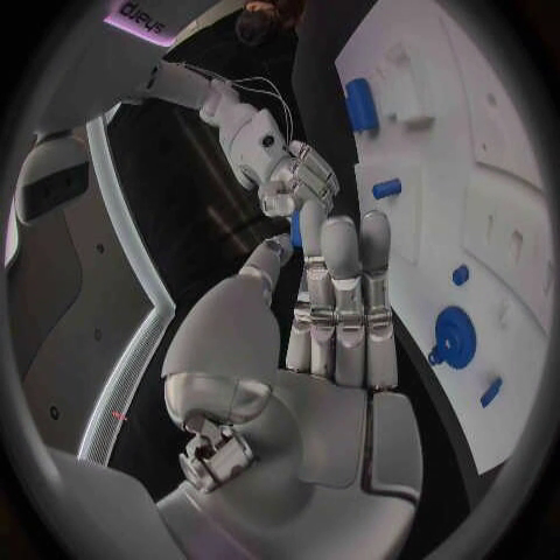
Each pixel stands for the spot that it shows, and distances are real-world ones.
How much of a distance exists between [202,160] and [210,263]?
72.8 centimetres

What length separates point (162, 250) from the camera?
4.140 feet

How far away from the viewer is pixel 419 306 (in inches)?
7.22

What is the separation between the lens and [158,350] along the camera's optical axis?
124.0 centimetres

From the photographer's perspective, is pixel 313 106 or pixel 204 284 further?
pixel 204 284

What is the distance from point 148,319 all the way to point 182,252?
0.667 m

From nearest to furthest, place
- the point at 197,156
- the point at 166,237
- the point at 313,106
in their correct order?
the point at 313,106 < the point at 197,156 < the point at 166,237

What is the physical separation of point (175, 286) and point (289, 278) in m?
1.278

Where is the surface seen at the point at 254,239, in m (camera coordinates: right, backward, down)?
(-0.230, -1.270, -0.268)

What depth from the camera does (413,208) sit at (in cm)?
14.3

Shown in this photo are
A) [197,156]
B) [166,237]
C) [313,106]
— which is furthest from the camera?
[166,237]

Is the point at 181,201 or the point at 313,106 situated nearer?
the point at 313,106

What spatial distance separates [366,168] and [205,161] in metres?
1.113

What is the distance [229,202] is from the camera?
1.102 meters

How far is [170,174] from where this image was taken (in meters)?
0.896

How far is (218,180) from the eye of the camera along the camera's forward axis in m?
1.006

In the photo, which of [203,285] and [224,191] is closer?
[224,191]

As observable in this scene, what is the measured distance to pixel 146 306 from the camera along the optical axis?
3.999 ft

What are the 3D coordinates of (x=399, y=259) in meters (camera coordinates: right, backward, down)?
(0.192, -0.215, -0.027)

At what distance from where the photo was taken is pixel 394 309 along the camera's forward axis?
26.3cm

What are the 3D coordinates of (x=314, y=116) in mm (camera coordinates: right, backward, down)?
(97, -377, -403)

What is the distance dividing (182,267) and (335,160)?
1535 mm

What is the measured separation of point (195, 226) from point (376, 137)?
134.7cm
